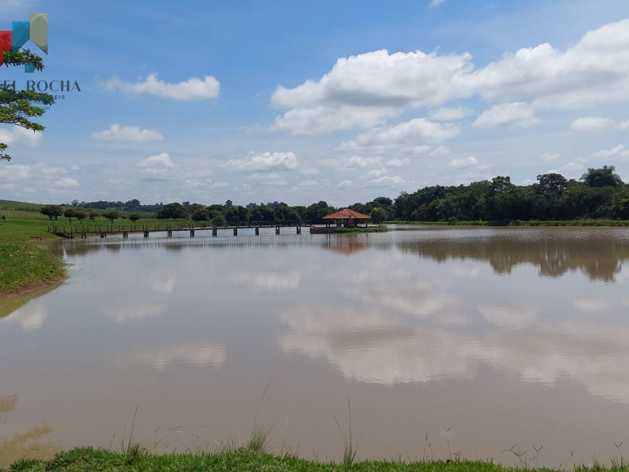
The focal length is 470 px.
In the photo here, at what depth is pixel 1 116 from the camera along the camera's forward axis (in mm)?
14525

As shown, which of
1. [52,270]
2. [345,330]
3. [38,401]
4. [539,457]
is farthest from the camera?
[52,270]

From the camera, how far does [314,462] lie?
4517 millimetres

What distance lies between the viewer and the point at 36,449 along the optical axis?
5.36m

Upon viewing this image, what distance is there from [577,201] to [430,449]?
7372 centimetres

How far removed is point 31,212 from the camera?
233ft

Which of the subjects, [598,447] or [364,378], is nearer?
[598,447]

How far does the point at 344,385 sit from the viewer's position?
6905 millimetres

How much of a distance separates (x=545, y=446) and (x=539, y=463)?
422 mm

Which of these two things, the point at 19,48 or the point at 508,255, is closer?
the point at 19,48

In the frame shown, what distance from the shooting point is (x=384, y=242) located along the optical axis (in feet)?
135

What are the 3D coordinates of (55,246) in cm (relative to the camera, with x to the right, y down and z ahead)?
(-2030, 83, 3907)

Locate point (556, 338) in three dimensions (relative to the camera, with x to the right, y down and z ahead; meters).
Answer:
(4.72, 1.99, 8.78)

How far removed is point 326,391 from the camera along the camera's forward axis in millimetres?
6733

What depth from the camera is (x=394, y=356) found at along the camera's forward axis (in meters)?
8.11

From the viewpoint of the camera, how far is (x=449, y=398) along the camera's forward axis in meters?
6.25

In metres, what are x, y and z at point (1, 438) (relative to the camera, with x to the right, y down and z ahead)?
(-3.54, 2.30, 5.68)

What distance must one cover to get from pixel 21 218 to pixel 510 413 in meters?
62.6

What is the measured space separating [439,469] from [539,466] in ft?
4.24

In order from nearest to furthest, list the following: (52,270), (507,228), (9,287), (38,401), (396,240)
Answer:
1. (38,401)
2. (9,287)
3. (52,270)
4. (396,240)
5. (507,228)

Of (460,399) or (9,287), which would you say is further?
(9,287)

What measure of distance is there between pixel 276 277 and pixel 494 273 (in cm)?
868

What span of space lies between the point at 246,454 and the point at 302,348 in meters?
4.47
